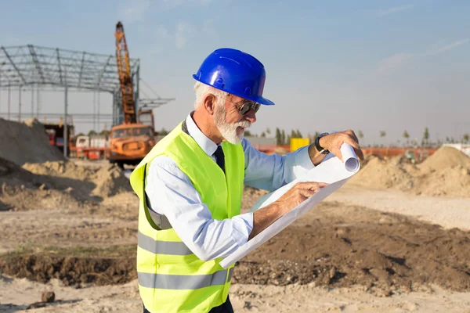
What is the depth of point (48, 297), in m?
5.688
